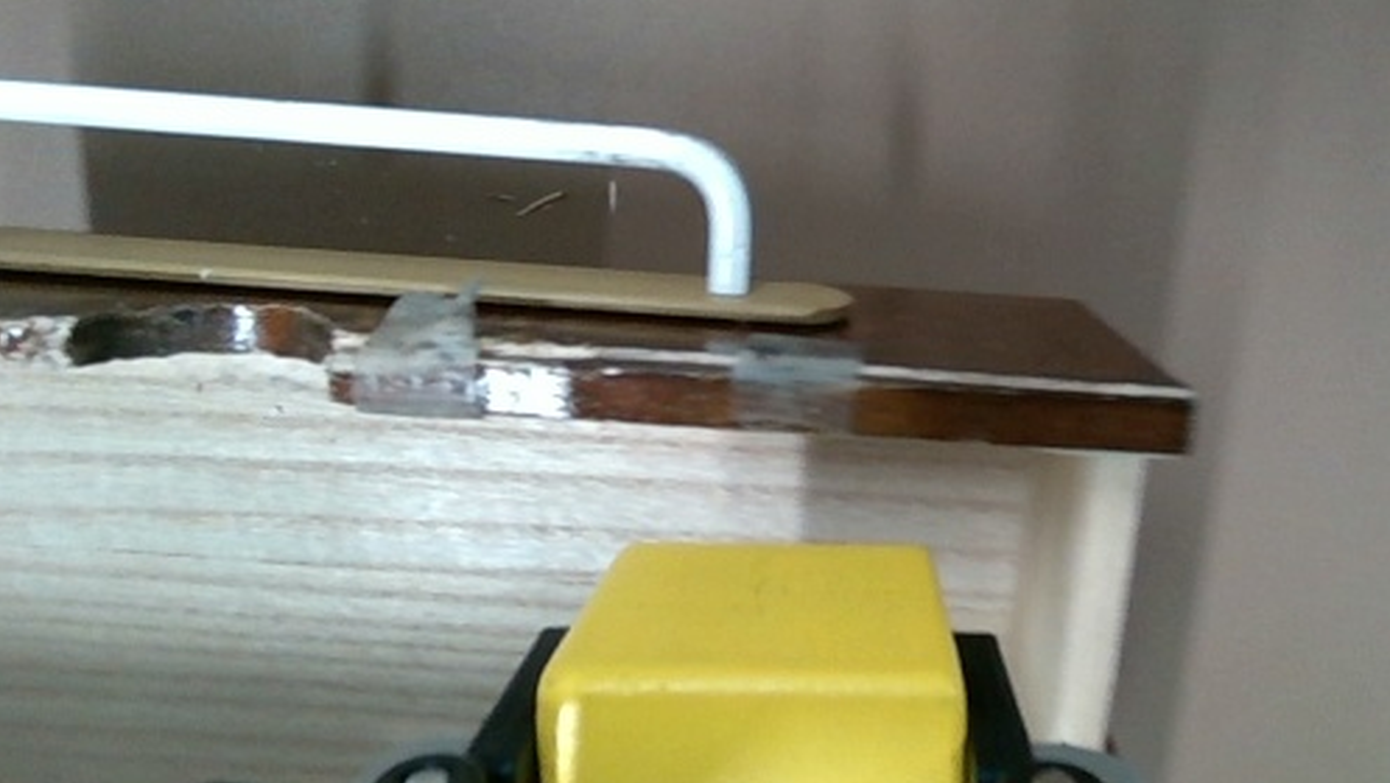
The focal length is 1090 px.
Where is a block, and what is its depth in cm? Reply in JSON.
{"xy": [748, 706], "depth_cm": 12.6}
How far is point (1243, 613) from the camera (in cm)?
40.2
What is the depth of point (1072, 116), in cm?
35.4
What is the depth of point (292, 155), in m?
0.352
